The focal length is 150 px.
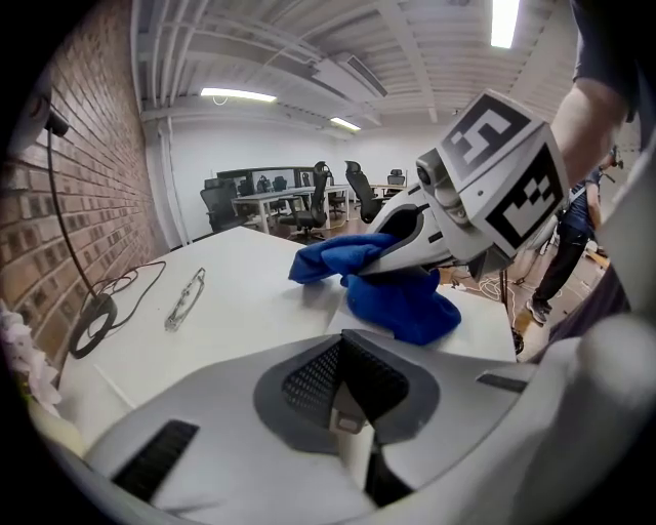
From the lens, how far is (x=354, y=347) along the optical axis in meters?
0.09

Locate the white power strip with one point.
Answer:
[459, 287]

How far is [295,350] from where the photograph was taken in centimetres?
7.7

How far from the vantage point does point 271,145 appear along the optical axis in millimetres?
3285

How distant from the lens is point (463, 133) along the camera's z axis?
6.5cm

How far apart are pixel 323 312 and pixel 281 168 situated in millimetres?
4648

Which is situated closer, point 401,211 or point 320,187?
point 401,211

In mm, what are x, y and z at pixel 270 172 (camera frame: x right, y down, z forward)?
(-1862, -2208, 3576)

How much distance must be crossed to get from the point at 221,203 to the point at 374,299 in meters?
3.08

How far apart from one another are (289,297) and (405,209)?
18.1 cm

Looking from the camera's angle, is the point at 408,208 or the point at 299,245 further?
the point at 299,245

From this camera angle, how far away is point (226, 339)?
13.8cm

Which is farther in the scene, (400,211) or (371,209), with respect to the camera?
(371,209)

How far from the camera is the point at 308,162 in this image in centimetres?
431.1

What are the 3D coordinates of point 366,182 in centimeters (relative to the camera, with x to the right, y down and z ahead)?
(36.7, -106.8, 207.7)

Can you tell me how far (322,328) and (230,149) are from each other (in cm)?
425.1

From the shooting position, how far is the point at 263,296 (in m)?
0.21

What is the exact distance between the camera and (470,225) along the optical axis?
3.21 inches
